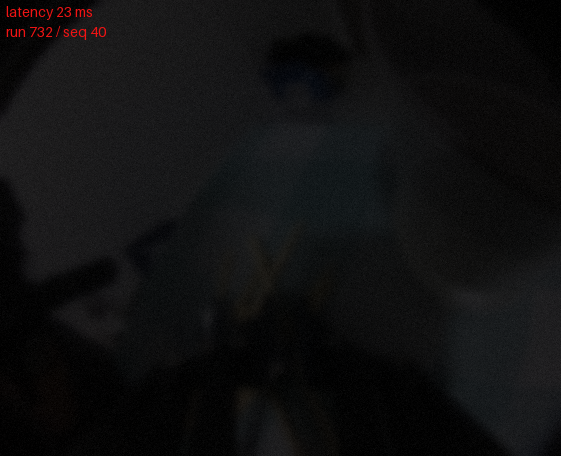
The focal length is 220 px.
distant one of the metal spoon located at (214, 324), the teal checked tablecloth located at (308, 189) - The teal checked tablecloth.
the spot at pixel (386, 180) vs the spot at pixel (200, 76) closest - The spot at pixel (386, 180).
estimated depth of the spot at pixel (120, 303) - 73 centimetres.
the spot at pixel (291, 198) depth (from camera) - 18 centimetres.
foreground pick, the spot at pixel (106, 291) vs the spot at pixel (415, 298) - The spot at pixel (415, 298).
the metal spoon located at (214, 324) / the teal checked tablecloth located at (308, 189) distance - 13 centimetres.
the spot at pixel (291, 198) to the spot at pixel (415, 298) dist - 12 centimetres.
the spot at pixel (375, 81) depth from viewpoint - 107 centimetres.
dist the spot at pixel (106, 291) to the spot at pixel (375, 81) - 195 centimetres.
